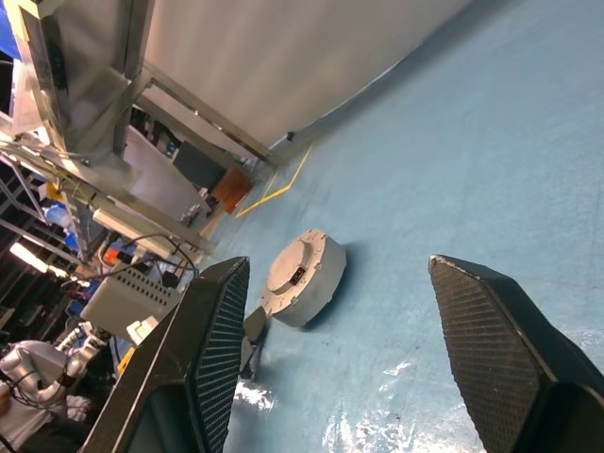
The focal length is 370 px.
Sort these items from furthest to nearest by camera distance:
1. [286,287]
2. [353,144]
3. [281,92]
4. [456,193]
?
[281,92]
[353,144]
[286,287]
[456,193]

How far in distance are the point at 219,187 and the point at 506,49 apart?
846mm

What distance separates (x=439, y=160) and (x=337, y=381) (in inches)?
8.11

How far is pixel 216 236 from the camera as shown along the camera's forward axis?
106.0 centimetres

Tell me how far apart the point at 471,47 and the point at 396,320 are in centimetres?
31.6

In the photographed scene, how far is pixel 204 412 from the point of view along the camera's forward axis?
0.065m

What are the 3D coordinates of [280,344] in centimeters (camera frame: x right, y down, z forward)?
(-1.8, 12.1, 37.8)

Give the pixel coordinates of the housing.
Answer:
(302, 277)

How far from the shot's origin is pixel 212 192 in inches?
43.02

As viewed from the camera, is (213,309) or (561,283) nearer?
(213,309)

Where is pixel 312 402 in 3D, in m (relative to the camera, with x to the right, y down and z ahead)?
(0.011, 0.135, 0.282)

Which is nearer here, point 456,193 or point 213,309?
point 213,309

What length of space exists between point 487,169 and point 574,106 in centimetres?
6.2

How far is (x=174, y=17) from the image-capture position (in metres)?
0.745

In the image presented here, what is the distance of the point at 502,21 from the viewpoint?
0.371m

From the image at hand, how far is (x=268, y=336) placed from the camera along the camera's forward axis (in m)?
0.410

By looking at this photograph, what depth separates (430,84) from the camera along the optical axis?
43.6 cm

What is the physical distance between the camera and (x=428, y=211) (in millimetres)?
301
